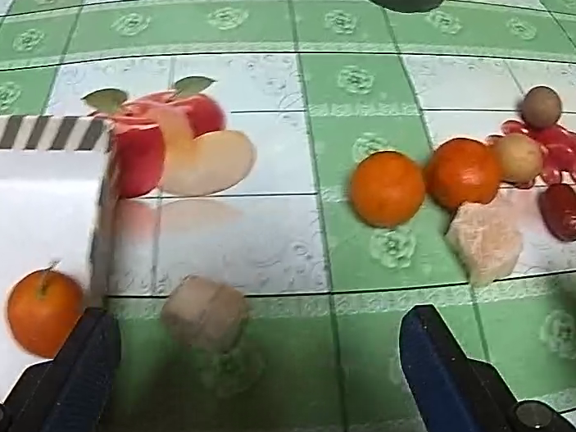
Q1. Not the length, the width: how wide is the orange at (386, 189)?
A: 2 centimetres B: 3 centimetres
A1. B

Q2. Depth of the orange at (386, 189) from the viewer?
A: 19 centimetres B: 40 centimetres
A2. A

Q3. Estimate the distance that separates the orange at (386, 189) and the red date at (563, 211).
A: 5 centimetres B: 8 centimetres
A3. B

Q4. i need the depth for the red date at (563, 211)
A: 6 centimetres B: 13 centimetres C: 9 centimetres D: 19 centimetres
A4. D

